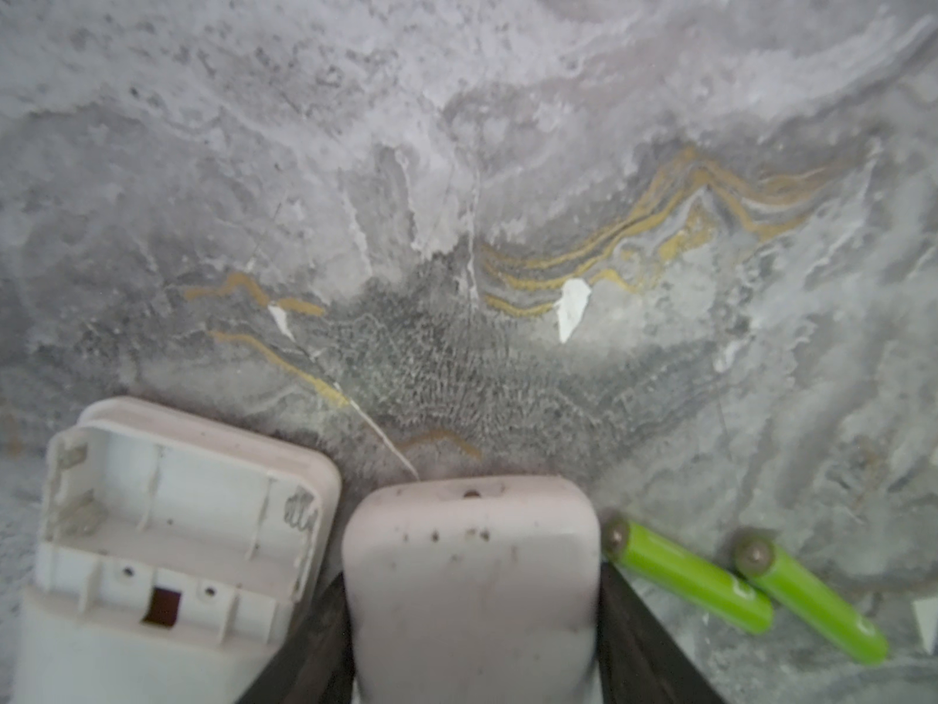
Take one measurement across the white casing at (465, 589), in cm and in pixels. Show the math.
Real size: about 5.1 cm
Edge pixels: (346, 589), (597, 589)
Size in pixels = 597 - 346 = 251 px
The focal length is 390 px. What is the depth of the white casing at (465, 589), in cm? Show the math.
Depth = focal length * real size / size in pixels = 390 * 5.1 / 251 = 7.9 cm
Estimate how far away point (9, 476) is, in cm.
8.8
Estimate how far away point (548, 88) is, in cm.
7.7
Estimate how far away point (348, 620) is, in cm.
8.2
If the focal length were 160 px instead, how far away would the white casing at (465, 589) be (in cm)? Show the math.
Depth = focal length * real size / size in pixels = 160 * 5.1 / 251 = 3.3 cm
